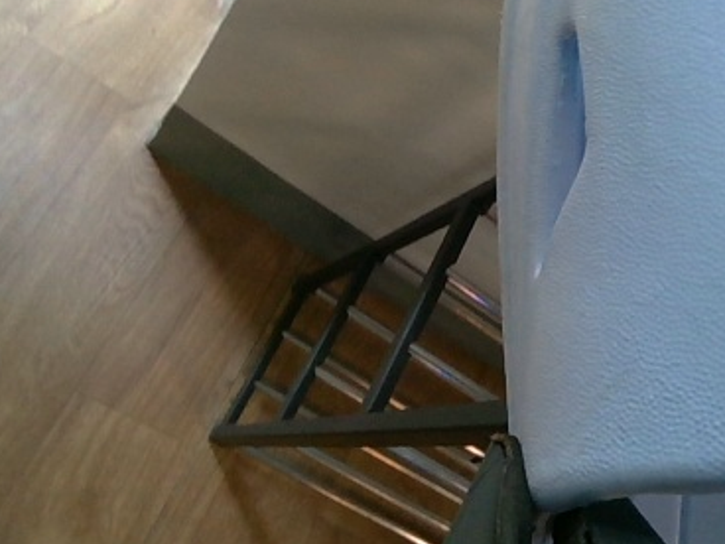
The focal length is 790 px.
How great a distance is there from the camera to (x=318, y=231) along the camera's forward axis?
2.497 feet

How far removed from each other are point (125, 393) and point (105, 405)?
19mm

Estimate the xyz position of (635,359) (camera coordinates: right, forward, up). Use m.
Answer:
(0.026, 0.071, -0.008)

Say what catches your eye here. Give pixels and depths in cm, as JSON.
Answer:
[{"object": "wooden floor", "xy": [8, 306], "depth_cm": 69.6}]

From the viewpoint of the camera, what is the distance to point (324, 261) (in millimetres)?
822

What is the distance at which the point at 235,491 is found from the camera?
29.36 inches

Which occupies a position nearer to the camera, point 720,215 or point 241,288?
point 720,215

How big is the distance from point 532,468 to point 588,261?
22mm

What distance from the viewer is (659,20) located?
0.076 metres

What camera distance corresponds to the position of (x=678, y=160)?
0.071 m

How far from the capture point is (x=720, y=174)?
68mm

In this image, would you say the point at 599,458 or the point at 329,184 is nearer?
the point at 599,458

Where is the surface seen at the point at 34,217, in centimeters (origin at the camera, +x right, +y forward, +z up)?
(-28.0, 71.4, 4.6)

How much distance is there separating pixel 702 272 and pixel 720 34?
0.023 metres

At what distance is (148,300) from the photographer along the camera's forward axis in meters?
0.743

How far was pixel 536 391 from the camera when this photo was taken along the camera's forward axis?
0.270 ft
